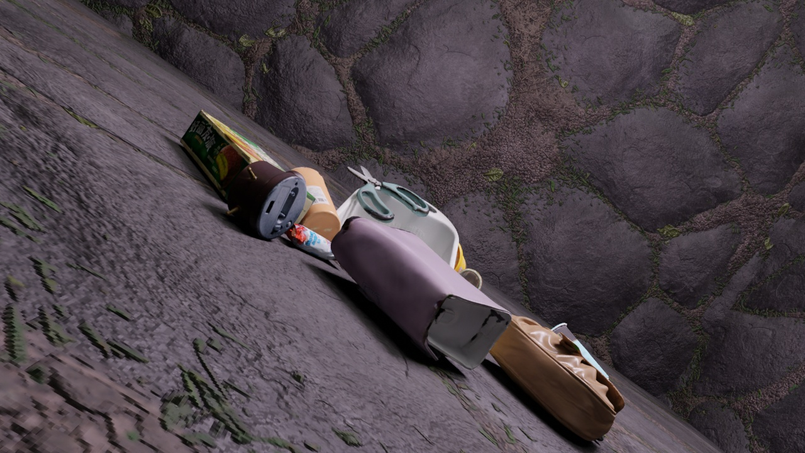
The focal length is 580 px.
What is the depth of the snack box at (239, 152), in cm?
83.1
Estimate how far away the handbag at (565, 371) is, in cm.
81.6
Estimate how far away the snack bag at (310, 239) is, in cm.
76.1
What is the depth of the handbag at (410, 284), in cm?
69.6
